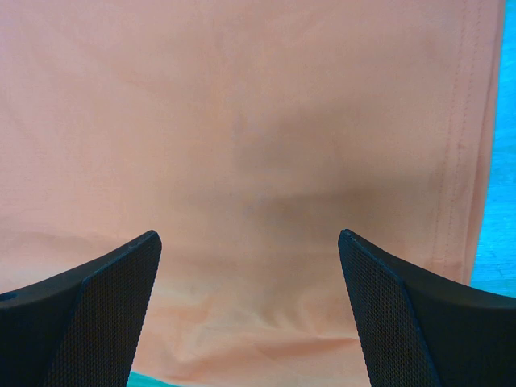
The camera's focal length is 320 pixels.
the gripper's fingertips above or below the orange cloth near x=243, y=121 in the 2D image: Below.
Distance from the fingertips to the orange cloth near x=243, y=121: 0.083 meters.
